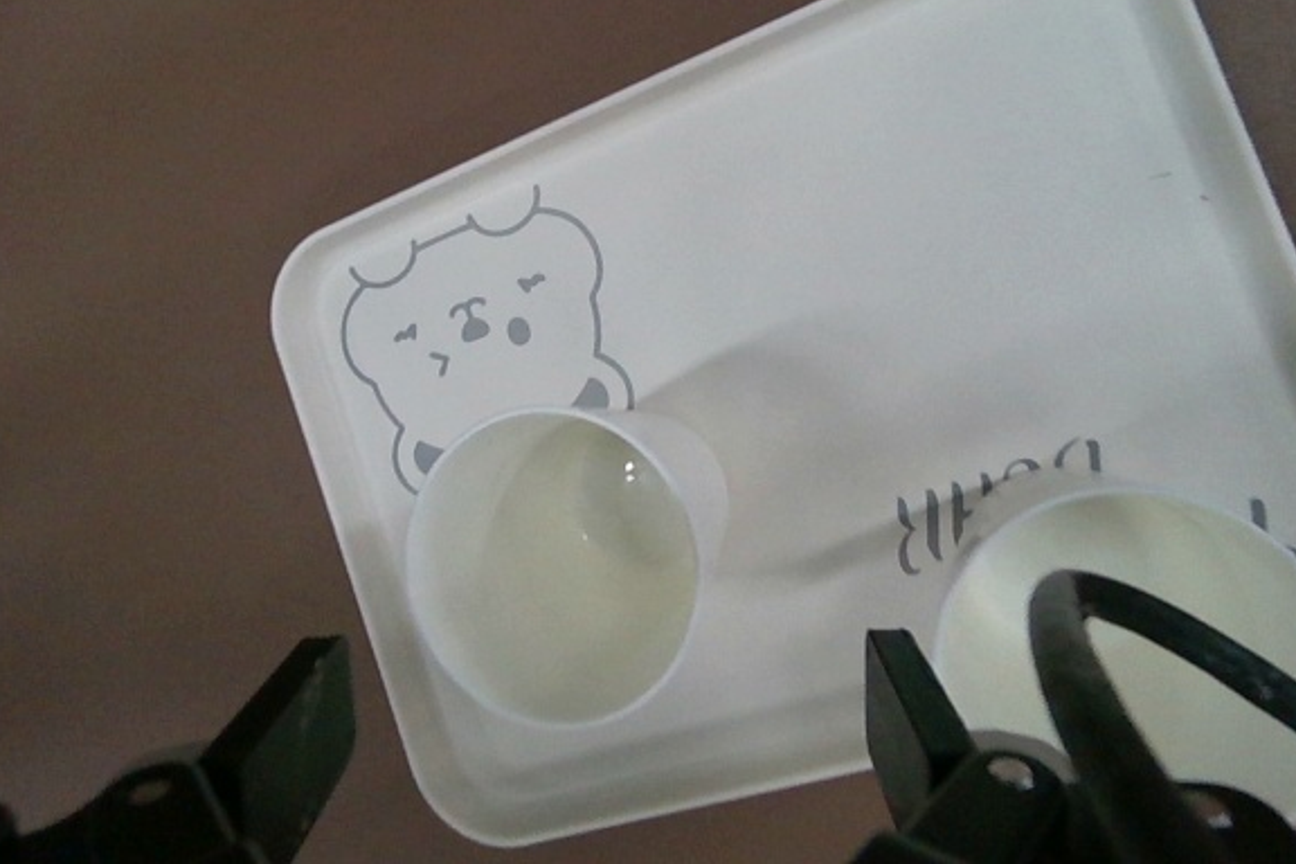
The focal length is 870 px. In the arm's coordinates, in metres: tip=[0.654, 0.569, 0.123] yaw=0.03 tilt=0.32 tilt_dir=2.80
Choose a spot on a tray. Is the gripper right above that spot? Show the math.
Tray: pixel (907, 282)
Where the gripper would land: (738, 512)
Error right in the picture ≈ 0.053 m
Error up in the picture ≈ 0.072 m
Picture right, in the arm's axes = (cos(yaw), sin(yaw)) = (cos(0.03), sin(0.03)) = (1.000, 0.030)
Picture up, in the arm's axes = (-sin(yaw), cos(yaw)) = (-0.030, 1.000)
Move = error right × picture right + error up × picture up = 0.053 × (1.000, 0.030) + 0.072 × (-0.030, 1.000) = (0.051, 0.074) m
Target = tip + move = (0.654, 0.569) + (0.051, 0.074) = (0.705, 0.643) m
Length of the move = √(0.051² + 0.074²) = 0.090 m
Lined up (within 0.02 m)? 0.090 ≥ 0.02, so no
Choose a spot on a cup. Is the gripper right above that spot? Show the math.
Cup: pixel (552, 561)
Where the gripper would land: (738, 512)
Error right in the picture ≈ -0.058 m
Error up in the picture ≈ -0.016 m
Picture right, in the arm's axes = (cos(yaw), sin(yaw)) = (cos(0.03), sin(0.03)) = (1.000, 0.030)
Picture up, in the arm's axes = (-sin(yaw), cos(yaw)) = (-0.030, 1.000)
Move = error right × picture right + error up × picture up = -0.058 × (1.000, 0.030) + (-0.016) × (-0.030, 1.000) = (-0.058, -0.018) m
Target = tip + move = (0.654, 0.569) + (-0.058, -0.018) = (0.596, 0.551) m
Length of the move = √((-0.058)² + (-0.018)²) = 0.061 m
Lined up (within 0.02 m)? 0.061 ≥ 0.02, so no
